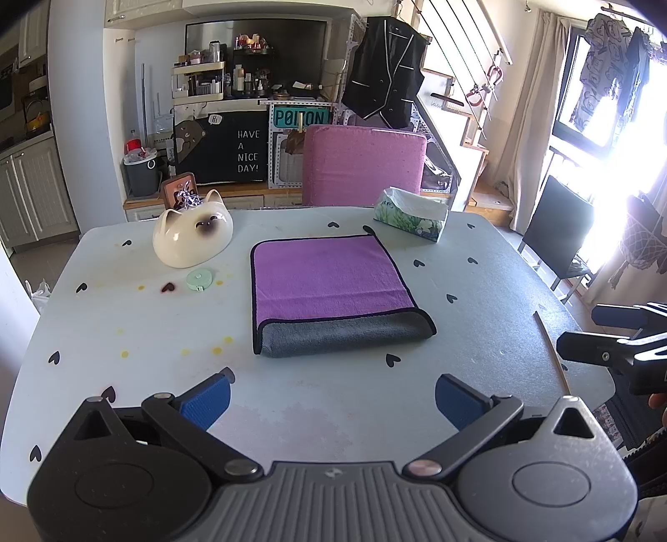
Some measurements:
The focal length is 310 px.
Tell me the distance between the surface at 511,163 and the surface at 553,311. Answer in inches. 99.2 in.
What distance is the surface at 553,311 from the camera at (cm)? 61.2 cm.
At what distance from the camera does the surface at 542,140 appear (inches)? 78.1 in.
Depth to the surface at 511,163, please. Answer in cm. 238.4 cm.
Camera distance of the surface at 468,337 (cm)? 52.7 cm.
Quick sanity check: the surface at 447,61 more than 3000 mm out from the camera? No.
